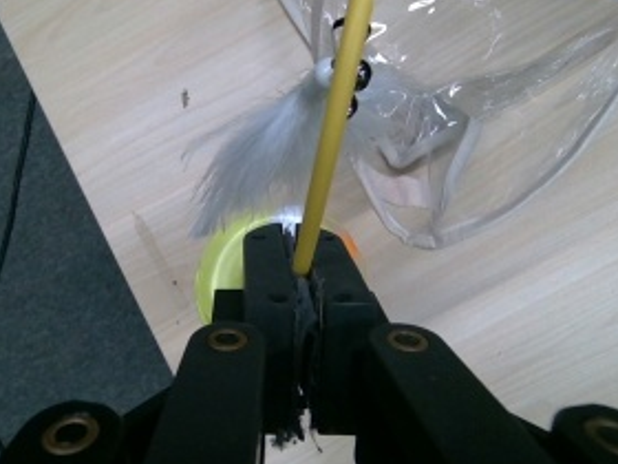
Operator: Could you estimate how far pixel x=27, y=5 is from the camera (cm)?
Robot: 39.1 cm.
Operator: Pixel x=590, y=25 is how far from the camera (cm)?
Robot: 41.0 cm.
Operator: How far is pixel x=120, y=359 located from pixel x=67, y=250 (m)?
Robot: 0.264 m.
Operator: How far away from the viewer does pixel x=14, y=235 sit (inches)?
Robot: 38.9 in.
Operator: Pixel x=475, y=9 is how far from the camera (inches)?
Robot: 16.1 in.
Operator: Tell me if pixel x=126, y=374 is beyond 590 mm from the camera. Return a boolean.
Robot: True
